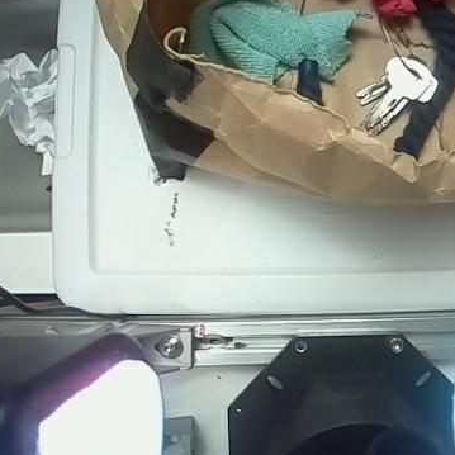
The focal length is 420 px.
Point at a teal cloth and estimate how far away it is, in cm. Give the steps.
Position in the image: (251, 32)
Edge pixels: (190, 22), (348, 52)
Apparent size = √((348 − 190)² + (52 − 22)²) = 161 px
Real size ≈ 10.6 cm
Distance from the camera = focal length × real size ÷ apparent size = 420 × 10.6 ÷ 161 = 27.7 cm
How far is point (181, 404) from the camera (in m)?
0.281
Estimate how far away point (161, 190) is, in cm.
28.6
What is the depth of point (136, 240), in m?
0.285
